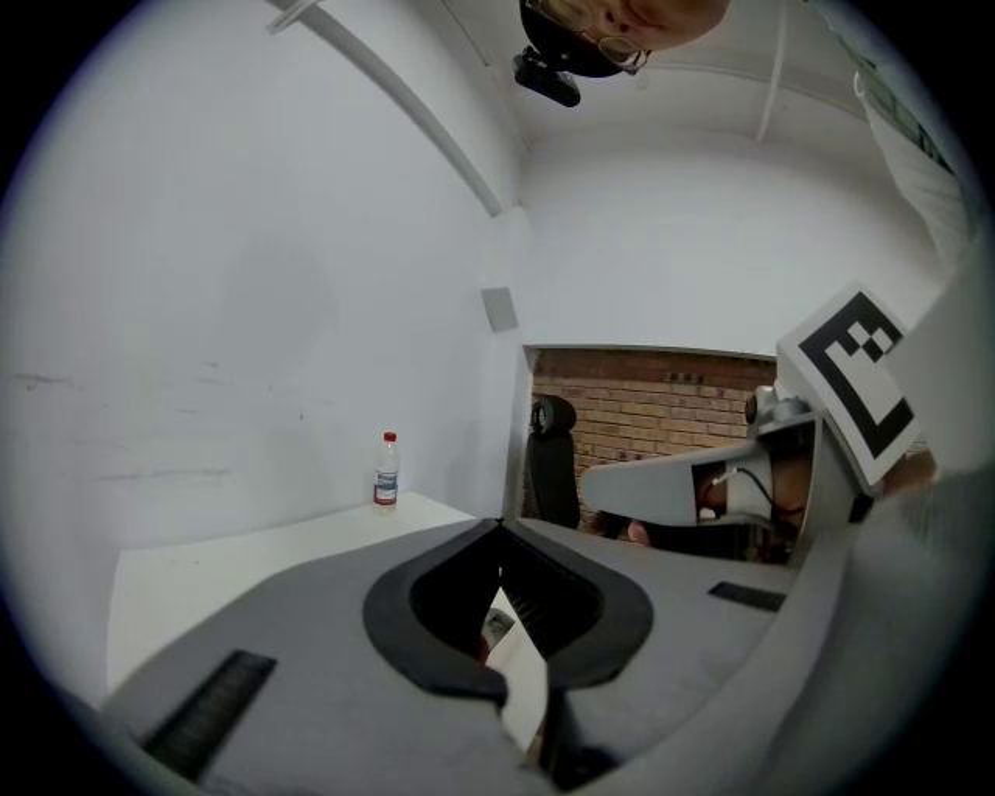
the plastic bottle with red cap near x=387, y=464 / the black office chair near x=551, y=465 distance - 581 millimeters
